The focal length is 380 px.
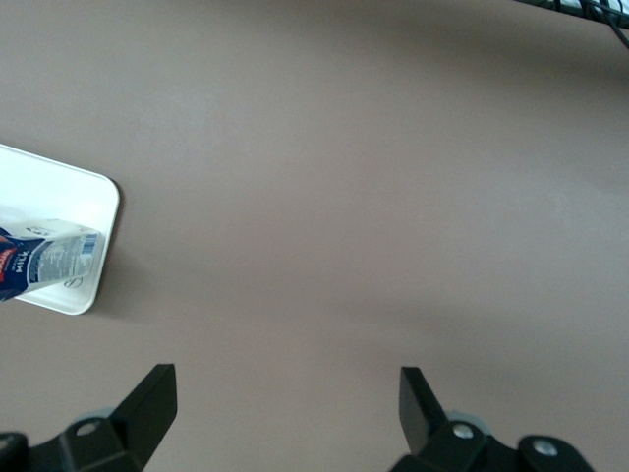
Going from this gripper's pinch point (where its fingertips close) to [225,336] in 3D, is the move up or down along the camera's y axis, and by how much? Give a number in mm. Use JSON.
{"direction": "down", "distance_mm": 94}

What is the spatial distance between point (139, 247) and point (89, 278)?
86 millimetres

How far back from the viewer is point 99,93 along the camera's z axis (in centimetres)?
55.8

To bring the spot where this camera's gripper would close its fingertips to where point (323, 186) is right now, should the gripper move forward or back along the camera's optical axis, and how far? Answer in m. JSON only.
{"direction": "forward", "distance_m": 0.399}

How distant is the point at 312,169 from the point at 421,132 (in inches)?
6.61

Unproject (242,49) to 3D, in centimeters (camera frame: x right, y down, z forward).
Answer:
(-10.8, -27.2, 54.8)

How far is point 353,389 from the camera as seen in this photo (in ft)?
1.94

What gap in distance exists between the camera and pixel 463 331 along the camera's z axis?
1.896 ft

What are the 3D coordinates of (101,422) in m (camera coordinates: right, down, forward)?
(-0.063, 0.054, 0.109)

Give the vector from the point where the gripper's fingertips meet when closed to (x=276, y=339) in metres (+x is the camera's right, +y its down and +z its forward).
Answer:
(-0.051, 0.098, 0.421)

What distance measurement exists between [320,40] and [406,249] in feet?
1.07

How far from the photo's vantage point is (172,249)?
1.889 feet

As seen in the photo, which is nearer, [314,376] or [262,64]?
[262,64]

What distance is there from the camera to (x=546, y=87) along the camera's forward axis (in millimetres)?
543

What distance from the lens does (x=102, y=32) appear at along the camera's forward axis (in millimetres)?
550

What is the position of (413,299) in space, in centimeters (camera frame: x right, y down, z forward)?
(14.6, 9.4, 57.5)

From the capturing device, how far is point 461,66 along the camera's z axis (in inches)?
21.39

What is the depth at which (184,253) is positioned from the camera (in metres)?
0.58

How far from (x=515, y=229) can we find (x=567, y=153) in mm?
132

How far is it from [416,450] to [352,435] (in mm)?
535

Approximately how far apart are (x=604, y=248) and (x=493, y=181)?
0.20 metres

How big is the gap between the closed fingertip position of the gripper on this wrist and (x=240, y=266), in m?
0.43

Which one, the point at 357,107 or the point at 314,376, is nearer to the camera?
the point at 357,107

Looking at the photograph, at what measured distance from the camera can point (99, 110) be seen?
559 mm
